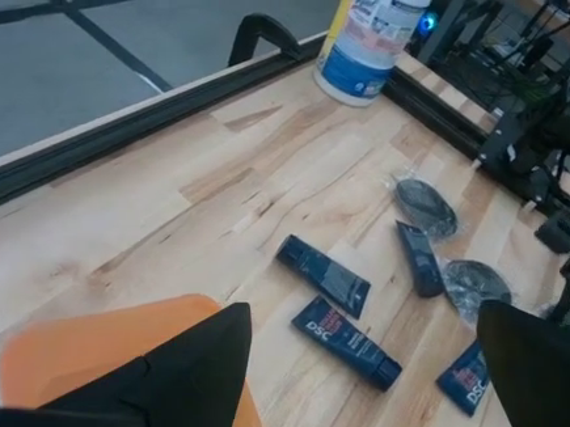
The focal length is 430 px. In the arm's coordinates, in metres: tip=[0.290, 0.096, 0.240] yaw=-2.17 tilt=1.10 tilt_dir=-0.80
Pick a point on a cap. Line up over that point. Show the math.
Cap: pixel (383, 377)
Spot straight below the gripper: below the picture
Offset right in the picture ~ 0.128 m
Offset up in the picture ~ 0.094 m
Picture right, in the arm's axes = (cos(yaw), sin(yaw)) = (cos(-2.17), sin(-2.17)) = (-0.564, -0.826)
Picture up, in the arm's axes = (-sin(yaw), cos(yaw)) = (0.826, -0.564)
Move = offset right * picture right + offset up * picture up = 0.128 * (-0.564, -0.826) + 0.094 * (0.826, -0.564) = (0.005, -0.159) m
New position = tip + move = (0.290, 0.096) + (0.005, -0.159) = (0.295, -0.063) m
Distance to move = sqrt(0.005**2 + (-0.159)**2) = 0.159 m
Lined up already (within 0.02 m)? 0.159 >= 0.02, so no
